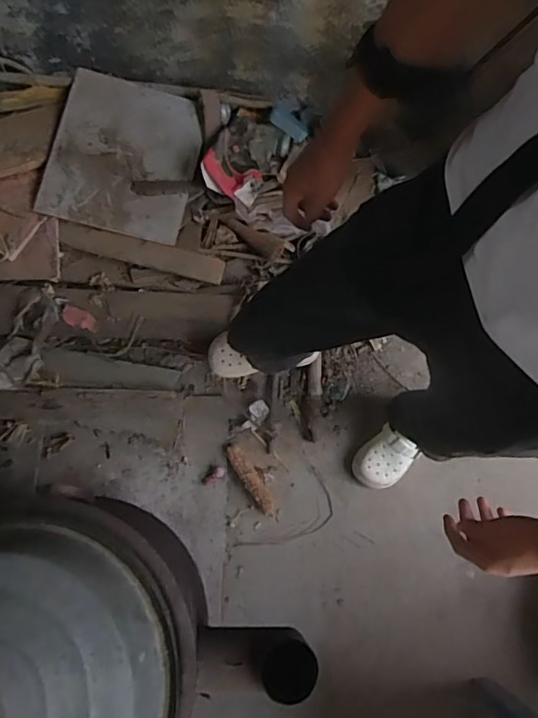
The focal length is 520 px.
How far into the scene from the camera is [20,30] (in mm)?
1260

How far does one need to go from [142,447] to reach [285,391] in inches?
15.46

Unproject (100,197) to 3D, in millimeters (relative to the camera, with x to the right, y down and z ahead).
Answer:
(-435, -415, 1321)

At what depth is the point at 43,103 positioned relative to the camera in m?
1.374

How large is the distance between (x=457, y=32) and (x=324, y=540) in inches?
44.92

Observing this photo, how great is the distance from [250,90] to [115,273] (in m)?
0.644

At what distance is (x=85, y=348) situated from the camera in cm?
136.2

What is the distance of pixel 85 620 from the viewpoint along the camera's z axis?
26.42 inches

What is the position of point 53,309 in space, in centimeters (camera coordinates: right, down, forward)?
(-55.5, -12.8, 133.2)

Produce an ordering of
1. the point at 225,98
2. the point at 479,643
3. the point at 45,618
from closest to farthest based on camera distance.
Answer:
the point at 45,618 < the point at 479,643 < the point at 225,98

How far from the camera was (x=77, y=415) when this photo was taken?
1321mm

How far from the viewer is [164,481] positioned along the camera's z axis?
1321 mm

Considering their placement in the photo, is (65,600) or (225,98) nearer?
(65,600)

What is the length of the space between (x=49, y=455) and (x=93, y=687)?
0.782 m

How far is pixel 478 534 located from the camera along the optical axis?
545 mm

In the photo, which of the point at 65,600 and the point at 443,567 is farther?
the point at 443,567

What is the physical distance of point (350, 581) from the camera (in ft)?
4.187

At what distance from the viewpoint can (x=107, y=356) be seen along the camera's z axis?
1.368 m

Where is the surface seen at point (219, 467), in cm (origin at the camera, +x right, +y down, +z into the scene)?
(-12.4, 27.2, 131.6)

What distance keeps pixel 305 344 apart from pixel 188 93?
1.068 meters

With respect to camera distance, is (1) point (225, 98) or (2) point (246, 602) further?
(1) point (225, 98)

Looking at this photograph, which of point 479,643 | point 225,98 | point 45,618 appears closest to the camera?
point 45,618

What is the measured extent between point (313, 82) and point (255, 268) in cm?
53.6
